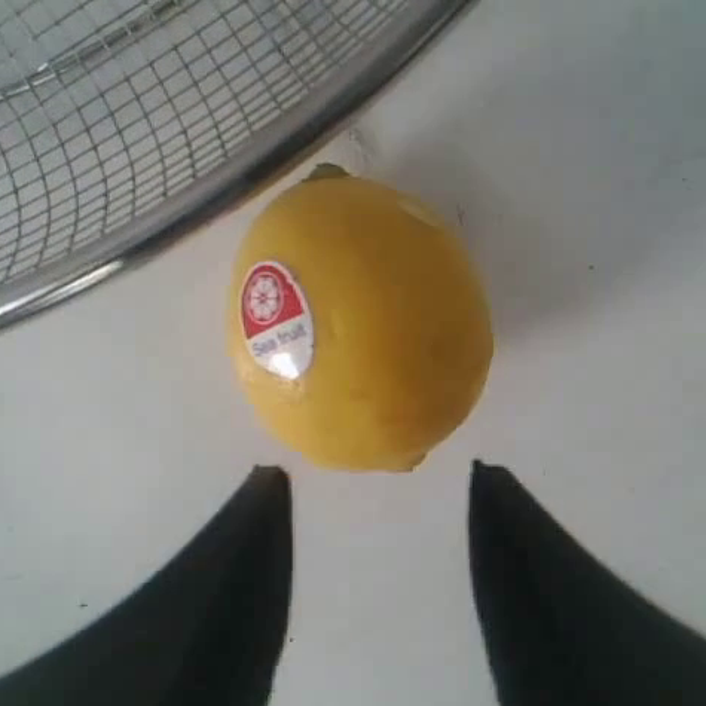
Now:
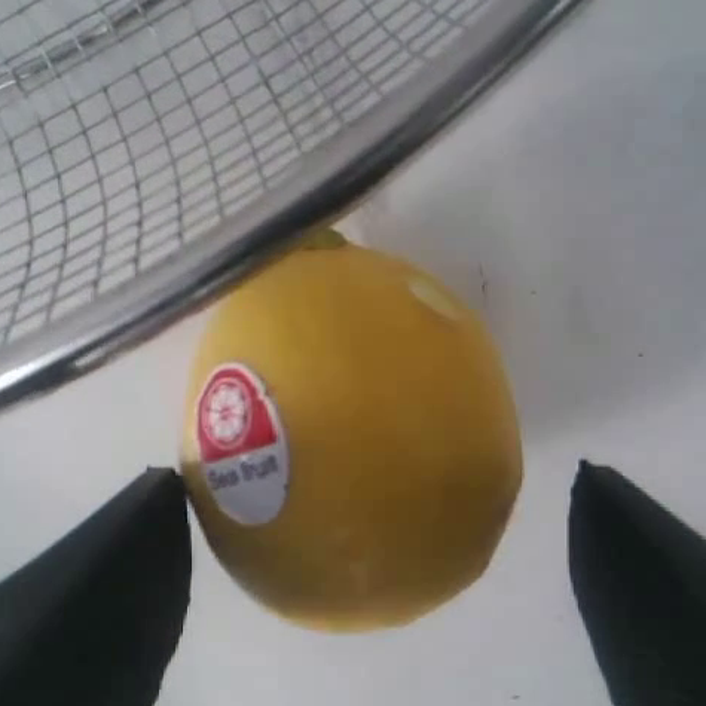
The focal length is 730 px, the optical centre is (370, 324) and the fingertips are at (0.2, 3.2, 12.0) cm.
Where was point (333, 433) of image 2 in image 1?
[346, 304]
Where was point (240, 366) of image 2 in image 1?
[272, 262]
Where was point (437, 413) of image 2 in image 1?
[424, 291]
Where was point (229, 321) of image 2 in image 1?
[261, 231]
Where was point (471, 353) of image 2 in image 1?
[448, 247]
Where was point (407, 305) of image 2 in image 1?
[398, 215]
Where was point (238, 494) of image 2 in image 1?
[276, 356]
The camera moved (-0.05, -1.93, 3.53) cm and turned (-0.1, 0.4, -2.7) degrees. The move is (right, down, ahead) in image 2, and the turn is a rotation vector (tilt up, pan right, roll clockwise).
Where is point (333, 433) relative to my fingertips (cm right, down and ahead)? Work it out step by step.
In image 1: (346, 304)
Lens distortion: small
Corrected for the turn = (346, 304) rotated by (0.1, -0.4, 2.7) degrees = (342, 301)
Parallax in y = 301 - 433 = -132 px
Pixels from centre = 301 - 324 = -23 px
Depth = (focal length * move down - pixels from centre * move ahead) / parallax = (730 * (-1.93) - (-23) * 3.53) / (-132) = (-1408.9 - (-81.19)) / (-132) = -1327.71 / (-132) = 10.1 cm
Right of the camera = (x - centre x) * depth / focal length = (333 - 370) * 10.1 / 730 = -0.5 cm
Down from the camera = (y - centre y) * depth / focal length = (433 - 324) * 10.1 / 730 = 1.5 cm
Offset = (right, down, depth) - fingertips = (-0.5, 1.5, 10.1) - (0.2, 3.2, 12.0) = (-0.7, -1.7, -1.9) cm
Between the fingers? no
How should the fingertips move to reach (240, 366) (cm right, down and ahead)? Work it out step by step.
In image 1: (272, 262)
Lens distortion: small
Corrected for the turn = (272, 262) rotated by (0.1, -0.4, 2.7) degrees = (270, 256)
Parallax in y = 256 - 366 = -110 px
Pixels from centre = 256 - 324 = -68 px
Depth = (focal length * move down - pixels from centre * move ahead) / parallax = (730 * (-1.93) - (-68) * 3.53) / (-110) = (-1408.9 - (-240.04)) / (-110) = -1168.86 / (-110) = 10.6 cm
Right of the camera = (x - centre x) * depth / focal length = (240 - 370) * 10.6 / 730 = -1.9 cm
Down from the camera = (y - centre y) * depth / focal length = (366 - 324) * 10.6 / 730 = 0.6 cm
Offset = (right, down, depth) - fingertips = (-1.9, 0.6, 10.6) - (0.2, 3.2, 12.0) = (-2.1, -2.6, -1.4) cm
Between the fingers? no
